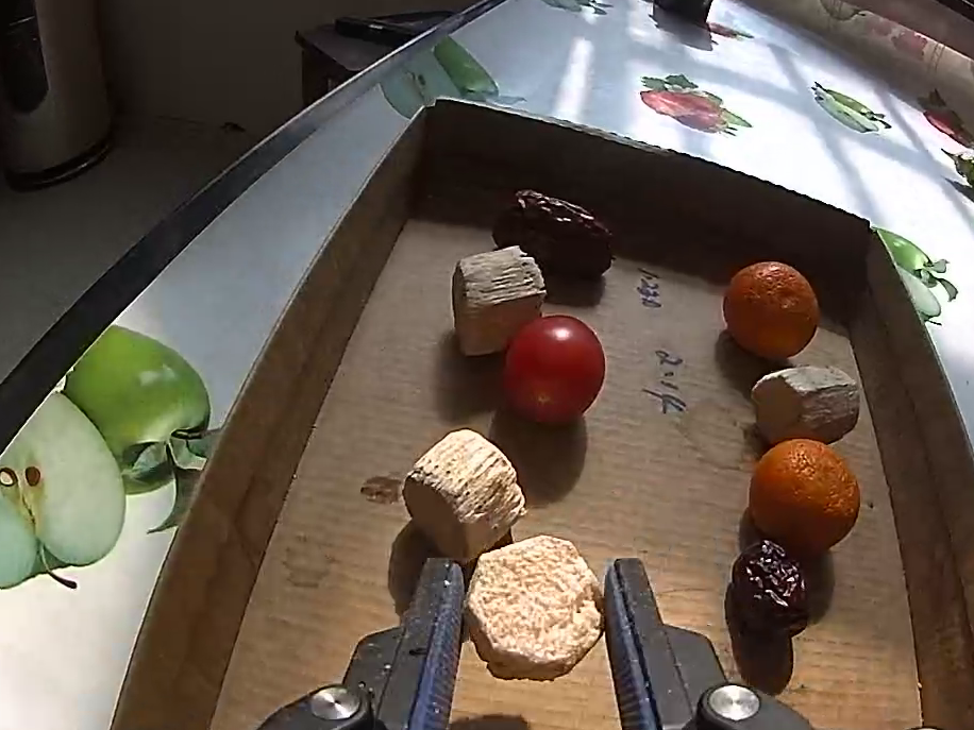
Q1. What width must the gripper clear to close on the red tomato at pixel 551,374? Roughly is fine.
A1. 28 mm

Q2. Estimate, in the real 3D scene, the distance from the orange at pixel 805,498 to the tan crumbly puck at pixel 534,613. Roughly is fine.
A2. 90 mm

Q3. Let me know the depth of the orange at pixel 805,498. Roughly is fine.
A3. 165 mm

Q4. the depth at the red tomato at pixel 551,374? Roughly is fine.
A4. 177 mm

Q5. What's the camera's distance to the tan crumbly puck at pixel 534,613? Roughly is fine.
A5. 116 mm

